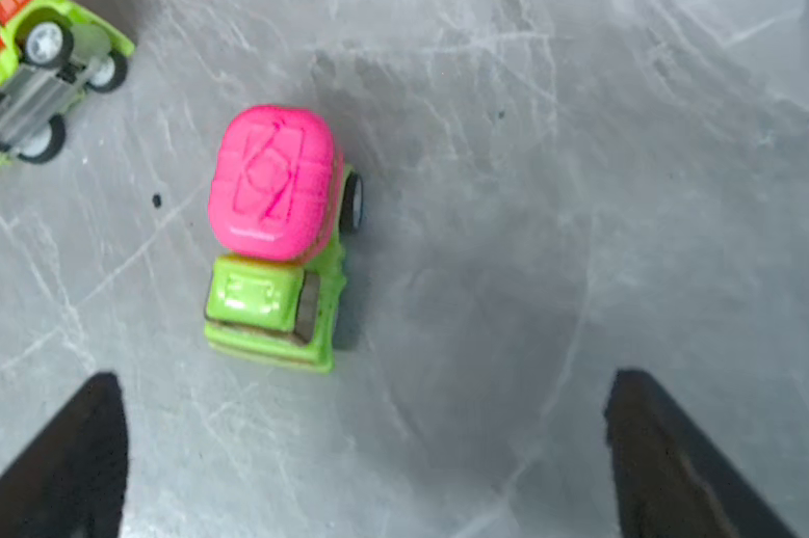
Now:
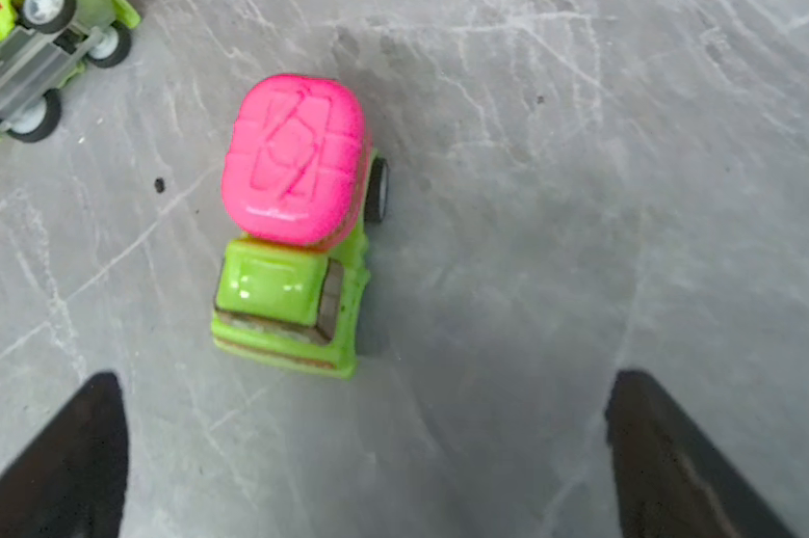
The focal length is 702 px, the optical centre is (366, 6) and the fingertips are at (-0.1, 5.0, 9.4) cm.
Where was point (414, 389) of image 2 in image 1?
[387, 380]
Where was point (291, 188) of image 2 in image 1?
[269, 211]
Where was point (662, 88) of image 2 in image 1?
[613, 102]
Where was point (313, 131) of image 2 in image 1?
[288, 159]
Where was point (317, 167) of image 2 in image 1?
[292, 192]
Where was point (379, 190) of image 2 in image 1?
[353, 203]
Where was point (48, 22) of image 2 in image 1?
[49, 60]
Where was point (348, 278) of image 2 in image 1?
[325, 286]
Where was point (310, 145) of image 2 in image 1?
[285, 173]
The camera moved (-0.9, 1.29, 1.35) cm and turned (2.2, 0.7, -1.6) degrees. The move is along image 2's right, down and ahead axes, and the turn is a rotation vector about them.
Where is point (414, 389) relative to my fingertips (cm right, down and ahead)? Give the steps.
Match in image 1: (387, 380)
Lens distortion: small
Corrected for the turn = (387, 380) rotated by (-2.2, -0.7, 1.6) degrees = (368, 416)
Disparity in x = 368 - 414 = -46 px
Pixels from centre = 368 - 366 = 2 px
Depth = (focal length * move right - pixels from centre * move ahead) / disparity = (702 * (-0.9) - 2 * 1.35) / (-46) = (-631.8 - 2.7) / (-46) = -634.5 / (-46) = 13.8 cm
Right of the camera ~ 0.9 cm
Down from the camera ~ 7.1 cm
From the fingertips = (right, down, depth) - fingertips = (0.9, 7.1, 13.8) - (-0.1, 5.0, 9.4) = (1.0, 2.1, 4.4) cm
Between the fingers? no
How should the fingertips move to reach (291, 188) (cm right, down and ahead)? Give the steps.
Match in image 1: (269, 211)
Lens distortion: small
Corrected for the turn = (269, 211) rotated by (-2.2, -0.7, 1.6) degrees = (253, 238)
Disparity in y = 238 - 188 = 50 px
Pixels from centre = 238 - 6 = 232 px
Depth = (focal length * move down - pixels from centre * move ahead) / disparity = (702 * 1.29 - 232 * 1.35) / 50 = (905.58 - 313.2) / 50 = 592.38 / 50 = 11.8 cm
Right of the camera ~ -1.3 cm
Down from the camera ~ 2.9 cm
From the fingertips = (right, down, depth) - fingertips = (-1.3, 2.9, 11.8) - (-0.1, 5.0, 9.4) = (-1.2, -2.1, 2.4) cm
Between the fingers? no
